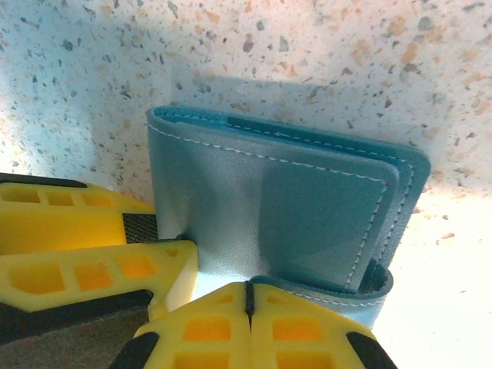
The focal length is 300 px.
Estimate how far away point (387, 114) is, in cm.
8.0
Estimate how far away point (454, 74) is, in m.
0.07
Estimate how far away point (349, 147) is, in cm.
8.3
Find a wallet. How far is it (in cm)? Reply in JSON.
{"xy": [297, 209], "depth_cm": 8.3}
